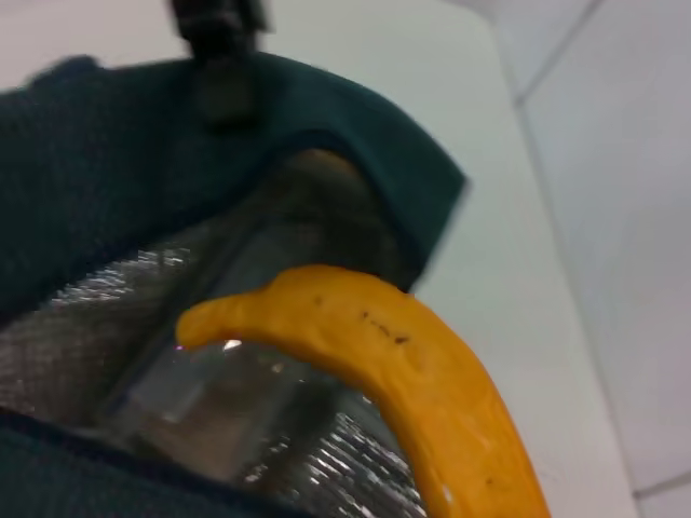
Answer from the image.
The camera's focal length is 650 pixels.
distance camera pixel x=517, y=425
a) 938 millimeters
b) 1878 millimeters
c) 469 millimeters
c
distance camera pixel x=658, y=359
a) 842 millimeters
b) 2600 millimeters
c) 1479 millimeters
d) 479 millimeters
d
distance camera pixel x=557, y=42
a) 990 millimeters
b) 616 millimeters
b
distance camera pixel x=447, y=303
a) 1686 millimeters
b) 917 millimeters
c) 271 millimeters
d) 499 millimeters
d
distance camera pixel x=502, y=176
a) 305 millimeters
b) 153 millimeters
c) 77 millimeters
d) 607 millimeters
d
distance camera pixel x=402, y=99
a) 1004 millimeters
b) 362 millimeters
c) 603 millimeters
c
